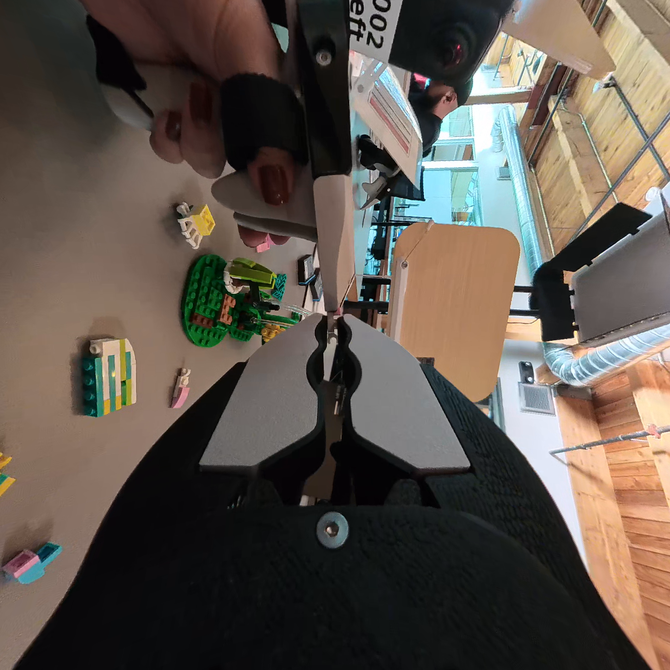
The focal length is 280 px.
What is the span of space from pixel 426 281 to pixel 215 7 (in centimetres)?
46.8

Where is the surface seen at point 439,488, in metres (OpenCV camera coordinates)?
(0.022, 0.033, 0.060)

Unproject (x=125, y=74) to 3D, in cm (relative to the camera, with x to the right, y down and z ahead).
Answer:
(-9.1, -11.3, 12.3)

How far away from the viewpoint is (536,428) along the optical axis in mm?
3576

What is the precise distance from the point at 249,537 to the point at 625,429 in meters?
4.50

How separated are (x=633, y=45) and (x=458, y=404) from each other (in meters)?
6.11

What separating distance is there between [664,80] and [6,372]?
535.9 cm

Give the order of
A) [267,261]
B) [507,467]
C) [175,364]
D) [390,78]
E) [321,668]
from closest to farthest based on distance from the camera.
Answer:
[321,668]
[507,467]
[175,364]
[267,261]
[390,78]

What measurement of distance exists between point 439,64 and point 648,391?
11.750 feet

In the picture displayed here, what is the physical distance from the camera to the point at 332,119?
101mm

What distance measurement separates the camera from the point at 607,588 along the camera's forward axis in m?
2.78

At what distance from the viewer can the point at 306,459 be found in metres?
0.07

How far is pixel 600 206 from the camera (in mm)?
3326

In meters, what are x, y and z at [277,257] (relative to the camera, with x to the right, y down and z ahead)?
(-0.076, -0.101, 0.368)

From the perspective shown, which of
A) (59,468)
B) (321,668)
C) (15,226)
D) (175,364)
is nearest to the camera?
(321,668)

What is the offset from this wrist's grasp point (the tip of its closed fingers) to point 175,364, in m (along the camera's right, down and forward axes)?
(-0.118, 0.030, 0.065)

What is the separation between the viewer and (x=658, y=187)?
288.8 cm

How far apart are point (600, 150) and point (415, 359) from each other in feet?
19.24

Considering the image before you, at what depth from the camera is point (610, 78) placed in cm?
380.6

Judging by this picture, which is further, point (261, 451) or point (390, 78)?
point (390, 78)

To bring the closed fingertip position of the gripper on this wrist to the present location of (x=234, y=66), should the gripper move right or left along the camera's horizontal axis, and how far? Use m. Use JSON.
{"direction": "left", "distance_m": 0.037}

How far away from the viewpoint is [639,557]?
2767mm

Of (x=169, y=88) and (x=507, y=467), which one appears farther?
(x=169, y=88)

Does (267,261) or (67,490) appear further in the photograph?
(267,261)

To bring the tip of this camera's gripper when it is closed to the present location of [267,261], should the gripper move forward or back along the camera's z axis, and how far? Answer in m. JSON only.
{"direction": "forward", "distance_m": 0.198}

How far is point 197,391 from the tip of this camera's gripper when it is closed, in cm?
15.9

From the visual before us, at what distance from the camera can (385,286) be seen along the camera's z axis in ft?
7.72
